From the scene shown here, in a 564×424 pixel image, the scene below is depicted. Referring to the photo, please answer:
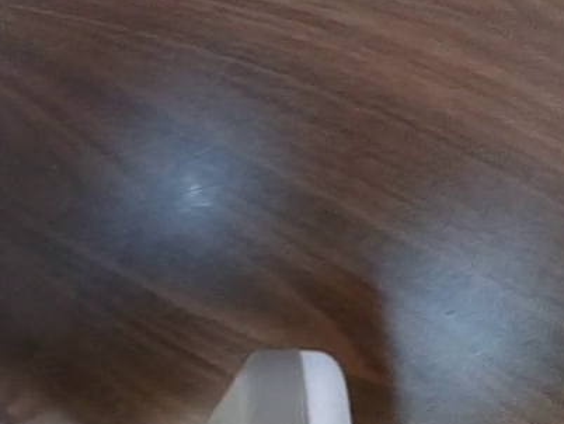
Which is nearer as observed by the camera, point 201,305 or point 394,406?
point 394,406

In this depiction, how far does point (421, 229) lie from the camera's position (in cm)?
19.4

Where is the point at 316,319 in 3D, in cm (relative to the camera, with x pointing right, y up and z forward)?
(1.5, -4.5, 19.6)

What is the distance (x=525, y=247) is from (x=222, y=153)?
144 mm

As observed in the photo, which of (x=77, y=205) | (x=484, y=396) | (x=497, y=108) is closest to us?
(x=484, y=396)

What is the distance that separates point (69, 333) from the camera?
0.738 feet

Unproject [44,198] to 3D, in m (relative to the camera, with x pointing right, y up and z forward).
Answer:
(-0.135, 0.009, 0.249)

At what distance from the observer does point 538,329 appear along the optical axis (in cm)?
17.2

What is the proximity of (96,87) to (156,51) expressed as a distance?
0.042 m

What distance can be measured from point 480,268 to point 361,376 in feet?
0.217

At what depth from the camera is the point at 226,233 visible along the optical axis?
215 millimetres

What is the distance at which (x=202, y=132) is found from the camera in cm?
23.1

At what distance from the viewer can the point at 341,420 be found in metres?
0.059

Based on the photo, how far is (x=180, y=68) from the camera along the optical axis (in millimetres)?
244

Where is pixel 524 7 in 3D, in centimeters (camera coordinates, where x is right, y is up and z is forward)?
(12.2, 10.3, 20.4)

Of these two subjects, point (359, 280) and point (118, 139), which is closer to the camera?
point (359, 280)

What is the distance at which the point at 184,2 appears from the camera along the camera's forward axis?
0.839ft

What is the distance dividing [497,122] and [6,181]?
275 millimetres

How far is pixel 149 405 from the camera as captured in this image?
0.205m

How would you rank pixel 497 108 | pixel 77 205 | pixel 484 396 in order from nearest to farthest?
pixel 484 396, pixel 497 108, pixel 77 205

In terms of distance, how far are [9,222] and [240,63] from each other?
0.165m

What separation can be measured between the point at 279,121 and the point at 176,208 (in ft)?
0.211

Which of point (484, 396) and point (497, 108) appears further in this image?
point (497, 108)
